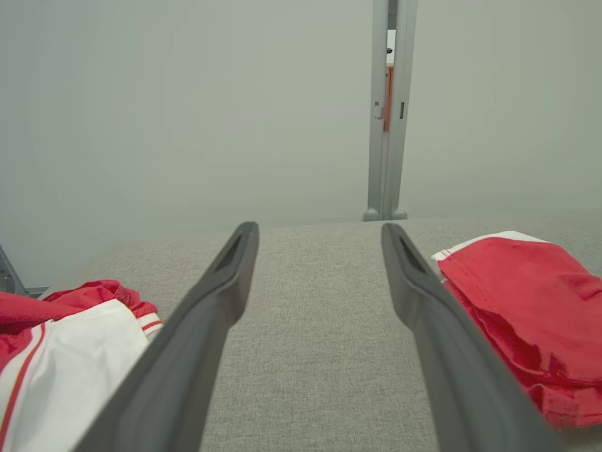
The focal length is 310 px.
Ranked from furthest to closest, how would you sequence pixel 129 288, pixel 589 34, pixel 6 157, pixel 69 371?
pixel 6 157 > pixel 589 34 > pixel 129 288 > pixel 69 371

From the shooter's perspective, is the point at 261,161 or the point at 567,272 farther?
the point at 261,161

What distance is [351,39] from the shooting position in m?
0.60

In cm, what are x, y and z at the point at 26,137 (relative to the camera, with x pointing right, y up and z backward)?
(-61.8, 19.8, -67.9)

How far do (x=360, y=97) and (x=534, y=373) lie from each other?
0.60m

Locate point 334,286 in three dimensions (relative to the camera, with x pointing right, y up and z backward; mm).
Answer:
(36, -64, -325)

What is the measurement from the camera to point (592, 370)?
17.2 centimetres

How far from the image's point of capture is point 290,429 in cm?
20.8

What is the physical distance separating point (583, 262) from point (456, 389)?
0.40 m

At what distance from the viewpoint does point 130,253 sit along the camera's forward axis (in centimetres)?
43.9

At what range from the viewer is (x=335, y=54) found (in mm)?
614

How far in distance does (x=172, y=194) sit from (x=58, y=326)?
544 mm

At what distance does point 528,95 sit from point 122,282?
2.743ft

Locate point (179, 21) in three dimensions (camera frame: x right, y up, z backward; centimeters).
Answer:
(-23.8, 40.0, -58.4)

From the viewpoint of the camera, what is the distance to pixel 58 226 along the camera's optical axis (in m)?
0.79

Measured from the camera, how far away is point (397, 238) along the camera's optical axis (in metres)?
0.10

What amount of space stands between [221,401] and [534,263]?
28.9cm

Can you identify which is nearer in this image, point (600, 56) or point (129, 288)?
point (129, 288)

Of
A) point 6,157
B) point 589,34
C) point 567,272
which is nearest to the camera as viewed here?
point 567,272

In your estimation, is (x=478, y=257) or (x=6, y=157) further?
(x=6, y=157)

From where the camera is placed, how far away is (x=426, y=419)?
205 millimetres

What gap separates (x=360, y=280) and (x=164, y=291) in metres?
0.22

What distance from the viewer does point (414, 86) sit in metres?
0.63
